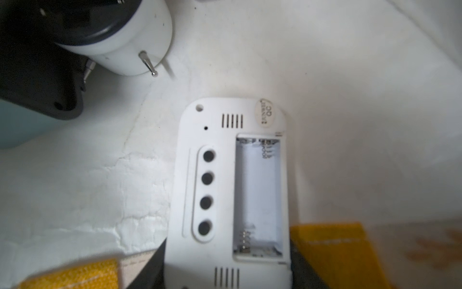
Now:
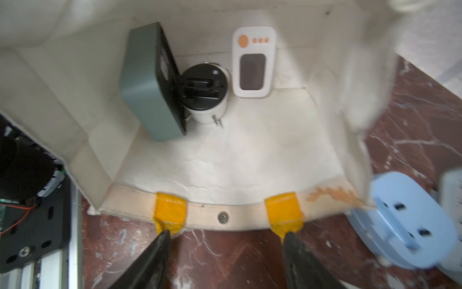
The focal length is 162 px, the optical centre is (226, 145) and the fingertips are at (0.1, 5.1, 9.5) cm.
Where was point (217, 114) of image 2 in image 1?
[152, 49]
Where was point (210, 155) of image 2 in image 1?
[156, 142]
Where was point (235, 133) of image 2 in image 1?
[201, 82]
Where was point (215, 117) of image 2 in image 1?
[147, 56]
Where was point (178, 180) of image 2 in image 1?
[91, 223]
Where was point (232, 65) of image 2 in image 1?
out of view
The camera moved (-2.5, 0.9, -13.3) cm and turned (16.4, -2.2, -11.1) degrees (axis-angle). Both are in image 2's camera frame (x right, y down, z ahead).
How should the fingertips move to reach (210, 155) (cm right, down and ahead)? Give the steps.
Match in image 1: (156, 142)
Lens distortion: small
With the camera's turn undone = (156, 142) rotated by (-16.4, 2.2, 11.1) degrees = (159, 176)
Parallax in x = 159 − 210 = -51 px
Pixels from centre = 159 − 226 = -67 px
Depth = (focal length × move right − pixels from centre × move ahead) ÷ parallax = (162 × (-2.5) − (-67) × (-13.3)) ÷ (-51) = (-405 − 891.1) ÷ (-51) = -1296.1 ÷ (-51) = 25.4 cm
Right of the camera = (x − centre x) × depth ÷ focal length = (210 − 226) × 25.4 ÷ 162 = -2.5 cm
Down from the camera = (y − centre y) × depth ÷ focal length = (155 − 145) × 25.4 ÷ 162 = 1.6 cm
From the fingertips = (right, down, depth) − fingertips = (-2.5, 1.6, 25.4) − (0.1, 5.1, 9.5) = (-2.6, -3.5, 15.9) cm
Would the fingertips close on that exact spot? no
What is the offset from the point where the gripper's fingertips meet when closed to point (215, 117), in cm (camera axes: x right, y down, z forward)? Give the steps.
Match in image 1: (147, 56)
Lens distortion: small
With the camera's turn undone = (147, 56) rotated by (-16.4, 2.2, 11.1) degrees = (175, 99)
Parallax in x = 175 − 215 = -40 px
Pixels from centre = 175 − 226 = -51 px
Depth = (focal length × move right − pixels from centre × move ahead) ÷ parallax = (162 × (-2.5) − (-51) × (-13.3)) ÷ (-40) = (-405 − 678.3) ÷ (-40) = -1083.3 ÷ (-40) = 27.1 cm
Right of the camera ≈ -1.8 cm
Down from the camera ≈ -4.3 cm
From the fingertips = (right, down, depth) − fingertips = (-1.8, -4.3, 27.1) − (0.1, 5.1, 9.5) = (-1.9, -9.4, 17.6) cm
Would the fingertips close on that exact spot? no
